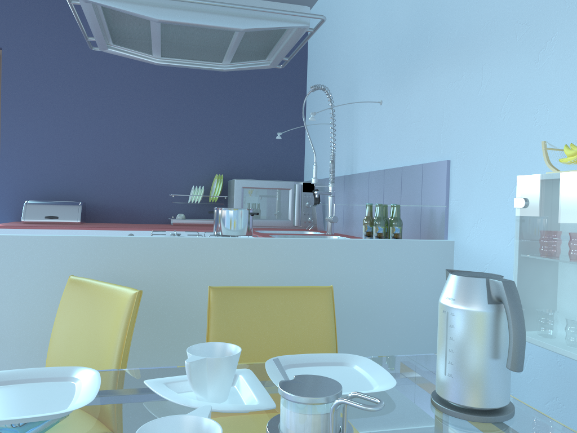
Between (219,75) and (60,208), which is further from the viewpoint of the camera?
(219,75)

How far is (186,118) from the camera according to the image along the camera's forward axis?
12.6 feet

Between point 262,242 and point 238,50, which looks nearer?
point 262,242

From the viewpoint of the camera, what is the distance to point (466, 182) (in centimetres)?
190

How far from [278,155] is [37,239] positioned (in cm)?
260

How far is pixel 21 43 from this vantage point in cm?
356

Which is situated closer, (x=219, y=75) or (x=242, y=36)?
(x=242, y=36)

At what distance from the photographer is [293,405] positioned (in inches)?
26.3

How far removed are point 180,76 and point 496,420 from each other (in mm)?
3550

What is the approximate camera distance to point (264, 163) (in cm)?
401

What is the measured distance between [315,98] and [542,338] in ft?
9.41

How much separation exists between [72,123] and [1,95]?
1.64ft

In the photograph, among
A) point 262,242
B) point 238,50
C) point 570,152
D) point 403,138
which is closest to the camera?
point 570,152

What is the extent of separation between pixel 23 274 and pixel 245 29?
1.11 metres

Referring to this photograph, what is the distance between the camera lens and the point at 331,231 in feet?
9.87

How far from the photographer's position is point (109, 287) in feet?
4.34

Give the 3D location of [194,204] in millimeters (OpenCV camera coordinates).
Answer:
(-730, -90, 3886)

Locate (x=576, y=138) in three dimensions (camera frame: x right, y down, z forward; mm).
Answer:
(807, -218, 1398)

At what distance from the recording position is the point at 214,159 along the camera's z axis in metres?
3.91

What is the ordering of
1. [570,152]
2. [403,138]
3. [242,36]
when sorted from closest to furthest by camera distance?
1. [570,152]
2. [242,36]
3. [403,138]

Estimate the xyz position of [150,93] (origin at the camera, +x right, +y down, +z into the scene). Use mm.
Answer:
(-1048, -928, 3784)

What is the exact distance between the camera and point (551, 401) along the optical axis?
1467 millimetres

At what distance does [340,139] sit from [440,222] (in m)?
1.38
